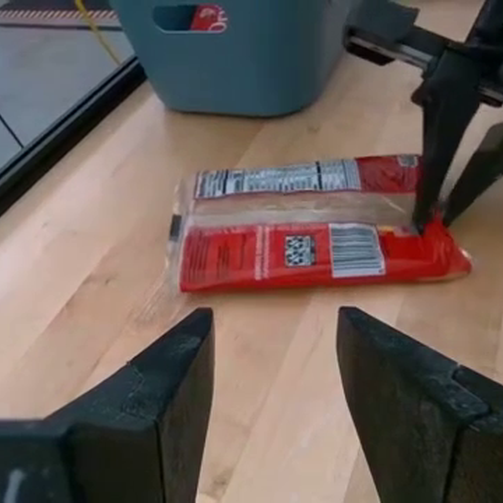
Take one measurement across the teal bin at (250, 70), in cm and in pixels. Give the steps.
Actual span ≈ 16.6 cm
Opposite edges: (139, 58), (337, 58)
Span in the image = 337 - 139 = 198 px
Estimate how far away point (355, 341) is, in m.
0.092
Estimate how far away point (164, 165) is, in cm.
35.9
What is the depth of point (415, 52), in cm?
23.2
